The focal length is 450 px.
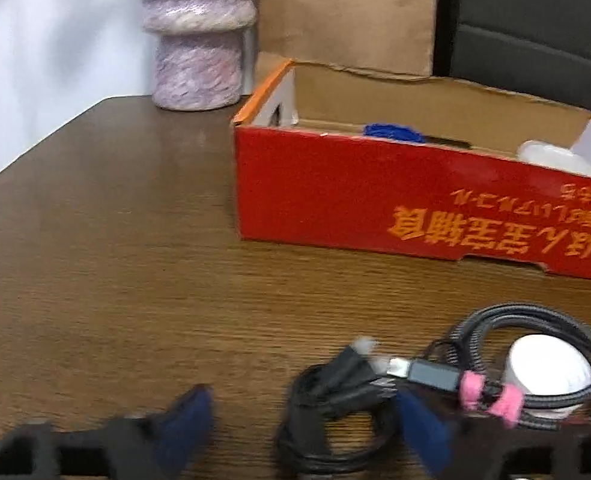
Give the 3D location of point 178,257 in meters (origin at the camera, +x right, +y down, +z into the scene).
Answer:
(-0.067, 0.009, 0.250)

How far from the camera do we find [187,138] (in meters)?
0.419

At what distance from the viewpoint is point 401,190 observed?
23.4 centimetres

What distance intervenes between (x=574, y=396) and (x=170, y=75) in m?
0.491

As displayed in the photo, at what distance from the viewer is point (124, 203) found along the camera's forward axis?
0.305m

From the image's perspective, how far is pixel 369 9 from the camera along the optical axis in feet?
1.509

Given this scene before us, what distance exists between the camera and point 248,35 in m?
0.530

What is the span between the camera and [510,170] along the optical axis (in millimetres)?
217

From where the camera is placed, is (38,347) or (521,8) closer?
(38,347)

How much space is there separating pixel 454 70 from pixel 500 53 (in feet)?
0.192

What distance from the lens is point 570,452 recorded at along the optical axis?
0.072 metres

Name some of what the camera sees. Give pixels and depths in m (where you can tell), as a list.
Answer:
- brown counter (70, 272): 0.236 m
- pink strap (511, 404): 0.143 m
- open red box (459, 212): 0.237 m
- small black cable (332, 426)
- thicker gray braided cable (551, 326)

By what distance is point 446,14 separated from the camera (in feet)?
1.512

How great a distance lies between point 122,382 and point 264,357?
0.207 ft

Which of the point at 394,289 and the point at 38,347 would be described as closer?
the point at 38,347

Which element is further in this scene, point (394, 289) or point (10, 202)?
point (10, 202)

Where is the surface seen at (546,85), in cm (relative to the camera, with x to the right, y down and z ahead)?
(28.6, -18.6, 43.8)
